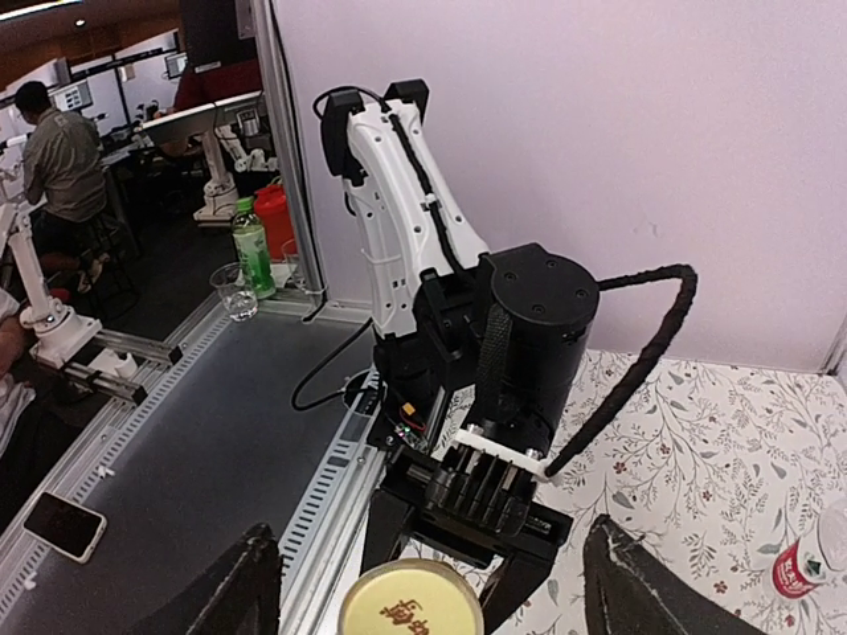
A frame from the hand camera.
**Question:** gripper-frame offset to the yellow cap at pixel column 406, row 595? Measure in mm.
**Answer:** 5 mm left, 2 mm down, 12 mm back

